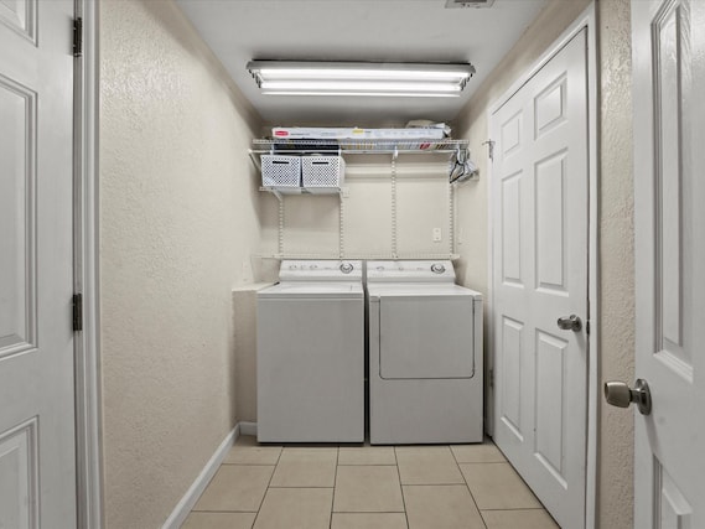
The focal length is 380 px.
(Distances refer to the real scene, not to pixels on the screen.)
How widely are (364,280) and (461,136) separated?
4.48ft

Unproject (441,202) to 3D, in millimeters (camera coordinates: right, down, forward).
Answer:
(725, -502, 3032)

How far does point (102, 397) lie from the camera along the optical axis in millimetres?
1146

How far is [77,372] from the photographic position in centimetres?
107

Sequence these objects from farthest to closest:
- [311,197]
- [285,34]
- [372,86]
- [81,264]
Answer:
[311,197] → [372,86] → [285,34] → [81,264]

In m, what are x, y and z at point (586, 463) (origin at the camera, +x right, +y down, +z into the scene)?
(0.87, 0.74, 1.37)

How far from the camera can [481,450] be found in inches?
87.2

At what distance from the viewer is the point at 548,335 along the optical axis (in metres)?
1.65

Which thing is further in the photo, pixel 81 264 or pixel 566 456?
pixel 566 456

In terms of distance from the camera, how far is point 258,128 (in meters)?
3.00

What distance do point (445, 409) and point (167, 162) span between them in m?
1.99

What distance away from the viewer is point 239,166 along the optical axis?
2.55 meters

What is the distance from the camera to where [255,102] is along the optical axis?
271 centimetres

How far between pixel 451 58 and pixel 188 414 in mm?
2294

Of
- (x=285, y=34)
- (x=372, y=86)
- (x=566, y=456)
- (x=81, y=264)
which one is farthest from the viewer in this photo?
(x=372, y=86)

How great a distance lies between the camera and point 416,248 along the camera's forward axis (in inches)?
120

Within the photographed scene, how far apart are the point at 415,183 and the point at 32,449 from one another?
271 centimetres

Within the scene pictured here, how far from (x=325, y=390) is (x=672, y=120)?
210cm

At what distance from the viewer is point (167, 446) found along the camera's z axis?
5.08 feet

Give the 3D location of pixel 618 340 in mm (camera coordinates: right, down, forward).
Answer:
(886, 251, 1230)

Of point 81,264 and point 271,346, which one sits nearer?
point 81,264

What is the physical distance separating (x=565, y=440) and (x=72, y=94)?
208cm

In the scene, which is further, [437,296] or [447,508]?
[437,296]
